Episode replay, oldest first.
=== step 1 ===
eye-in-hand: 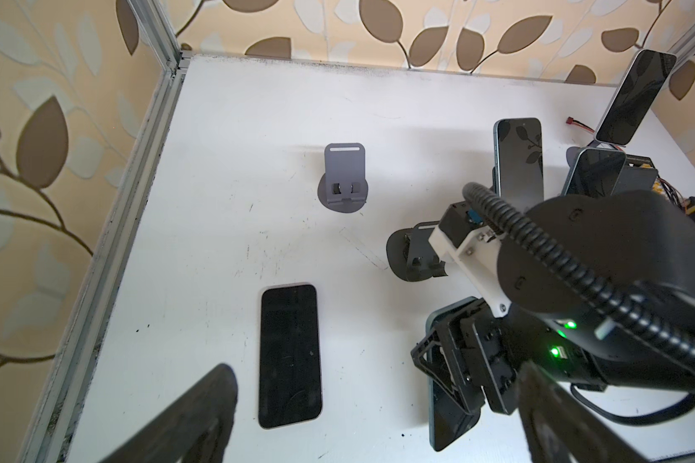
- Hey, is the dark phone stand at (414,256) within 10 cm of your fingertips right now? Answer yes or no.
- no
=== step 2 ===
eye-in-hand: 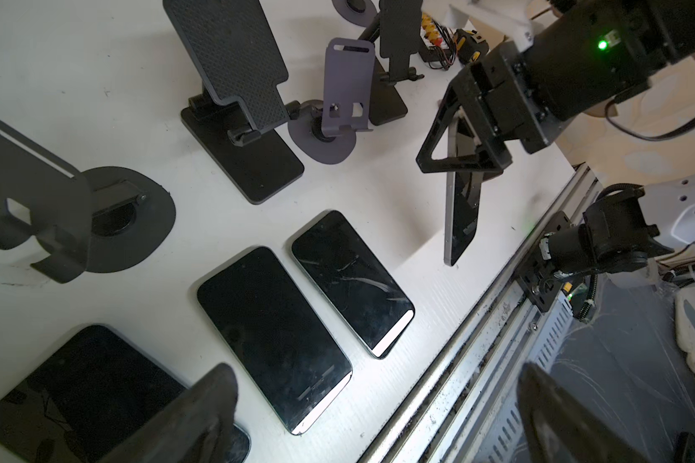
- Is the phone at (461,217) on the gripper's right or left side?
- right
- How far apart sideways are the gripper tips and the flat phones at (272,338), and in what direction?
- left 9.1 cm
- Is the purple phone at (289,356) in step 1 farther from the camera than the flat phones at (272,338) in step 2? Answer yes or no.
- yes
